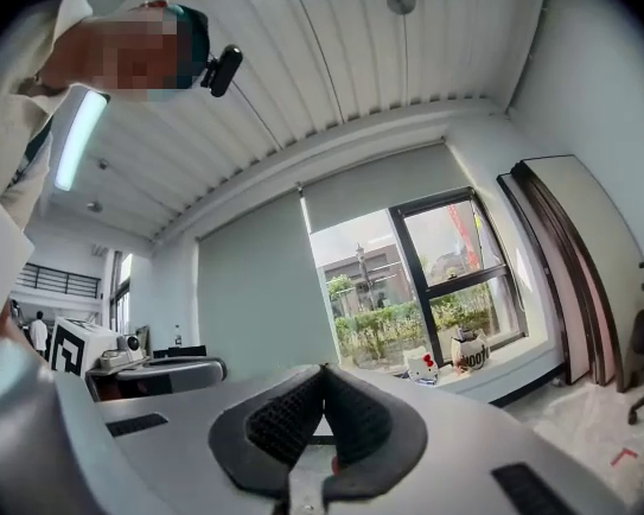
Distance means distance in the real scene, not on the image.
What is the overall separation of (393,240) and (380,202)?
0.420 metres

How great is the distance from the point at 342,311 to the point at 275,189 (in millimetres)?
1637

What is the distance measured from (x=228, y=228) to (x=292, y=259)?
3.870 ft

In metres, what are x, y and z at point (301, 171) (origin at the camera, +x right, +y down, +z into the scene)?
(-0.231, -0.994, 1.986)

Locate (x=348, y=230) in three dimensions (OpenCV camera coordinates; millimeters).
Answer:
(276, -285, 1892)

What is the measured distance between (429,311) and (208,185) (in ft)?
9.786

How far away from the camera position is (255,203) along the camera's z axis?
2.263m

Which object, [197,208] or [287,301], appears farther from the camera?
[197,208]

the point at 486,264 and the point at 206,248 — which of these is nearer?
the point at 486,264

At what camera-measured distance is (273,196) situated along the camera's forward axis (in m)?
2.224

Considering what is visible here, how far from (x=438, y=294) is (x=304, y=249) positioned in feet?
4.567

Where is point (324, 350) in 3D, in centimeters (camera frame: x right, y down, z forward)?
(2.2, 87.8, 156.1)

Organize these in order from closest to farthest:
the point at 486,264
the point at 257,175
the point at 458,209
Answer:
the point at 486,264, the point at 458,209, the point at 257,175

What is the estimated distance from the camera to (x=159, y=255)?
2608mm

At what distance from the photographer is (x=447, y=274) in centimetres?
149.1

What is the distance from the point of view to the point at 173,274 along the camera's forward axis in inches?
90.94

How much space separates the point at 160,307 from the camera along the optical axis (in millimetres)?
2259

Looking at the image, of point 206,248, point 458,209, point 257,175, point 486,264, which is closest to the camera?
point 486,264

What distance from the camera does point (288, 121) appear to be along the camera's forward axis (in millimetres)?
1699

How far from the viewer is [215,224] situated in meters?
2.401

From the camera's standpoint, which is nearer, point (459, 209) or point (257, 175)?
point (459, 209)

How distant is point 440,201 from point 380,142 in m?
0.902

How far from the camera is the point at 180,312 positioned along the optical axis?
6.755ft
